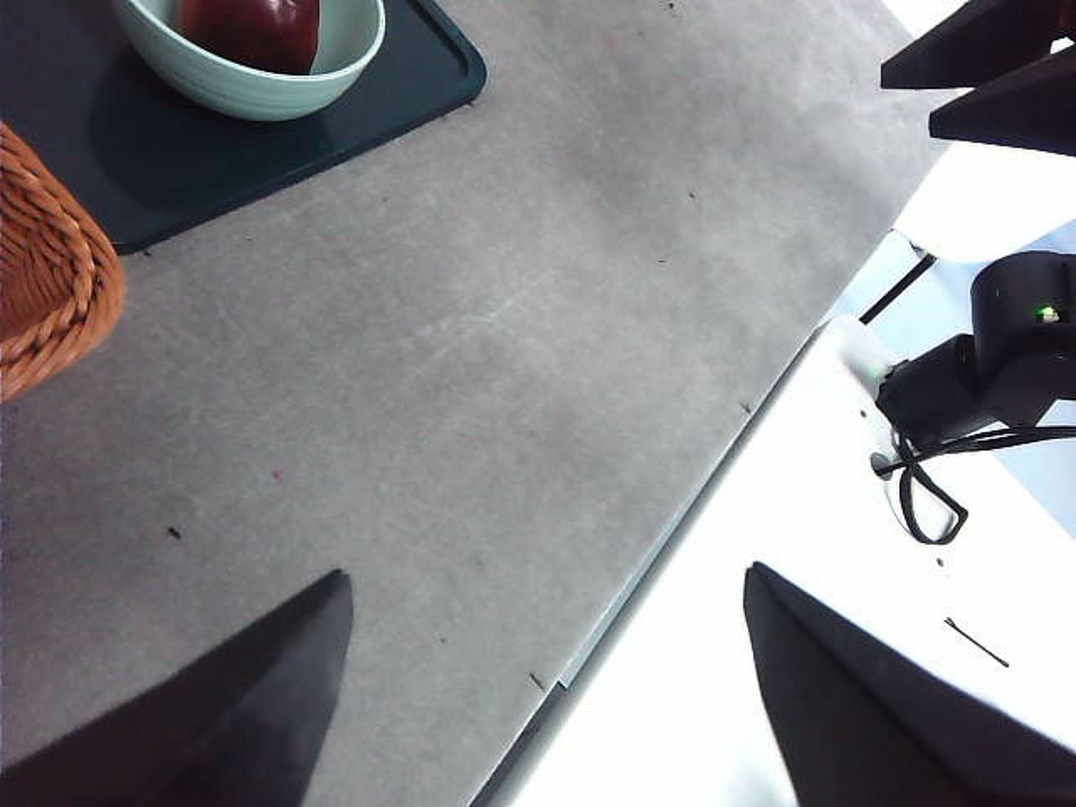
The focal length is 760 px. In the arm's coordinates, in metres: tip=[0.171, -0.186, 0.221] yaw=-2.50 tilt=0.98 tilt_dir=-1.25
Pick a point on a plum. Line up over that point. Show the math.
Plum: at (253, 31)
Going straight down, the gripper lands at: (322, 748)
Offset right in the picture ~ -0.084 m
Offset up in the picture ~ 0.280 m
Picture right, in the arm's axes = (cos(yaw), sin(yaw)) = (cos(-2.50), sin(-2.50)) = (-0.801, -0.598)
Picture up, in the arm's axes = (-sin(yaw), cos(yaw)) = (0.598, -0.801)
Move = offset right * picture right + offset up * picture up = -0.084 * (-0.801, -0.598) + 0.280 * (0.598, -0.801) = (0.235, -0.174) m
Target = tip + move = (0.171, -0.186) + (0.235, -0.174) = (0.406, -0.360) m
Length of the move = sqrt(0.235**2 + (-0.174)**2) = 0.292 m
Lined up to begin with (within 0.02 m)? 0.292 >= 0.02, so no
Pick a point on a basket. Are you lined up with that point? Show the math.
Basket: at (52, 268)
Going straight down, the gripper lands at: (322, 748)
Offset right in the picture ~ -0.119 m
Offset up in the picture ~ 0.131 m
Picture right, in the arm's axes = (cos(yaw), sin(yaw)) = (cos(-2.50), sin(-2.50)) = (-0.801, -0.598)
Picture up, in the arm's axes = (-sin(yaw), cos(yaw)) = (0.598, -0.801)
Move = offset right * picture right + offset up * picture up = -0.119 * (-0.801, -0.598) + 0.131 * (0.598, -0.801) = (0.174, -0.034) m
Target = tip + move = (0.171, -0.186) + (0.174, -0.034) = (0.345, -0.220) m
Length of the move = sqrt(0.174**2 + (-0.034)**2) = 0.177 m
Lined up (within 0.02 m)? 0.177 >= 0.02, so no
